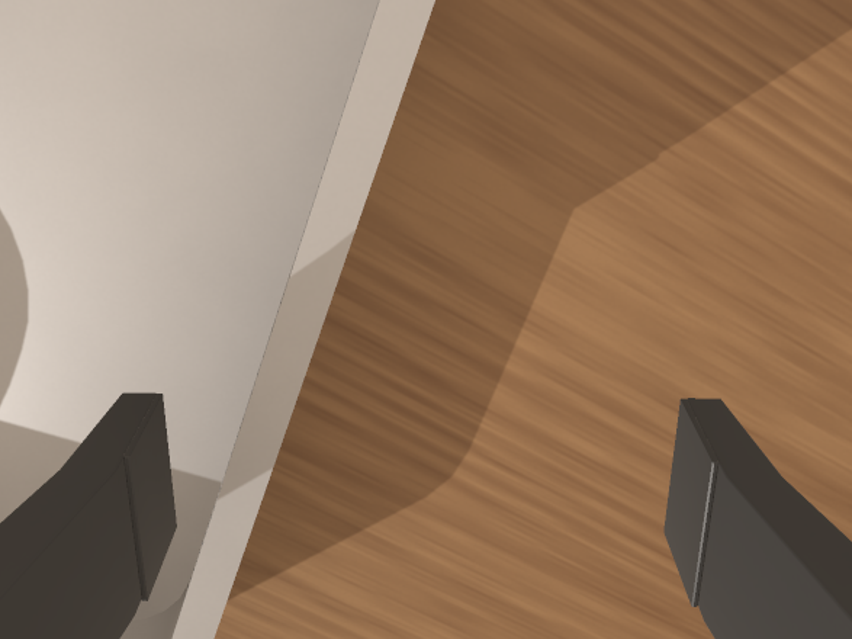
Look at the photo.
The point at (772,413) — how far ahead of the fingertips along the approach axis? Approximately 31 mm
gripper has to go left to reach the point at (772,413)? No
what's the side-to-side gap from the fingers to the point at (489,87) Right 11 mm
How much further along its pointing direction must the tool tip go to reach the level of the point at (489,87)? Approximately 30 mm
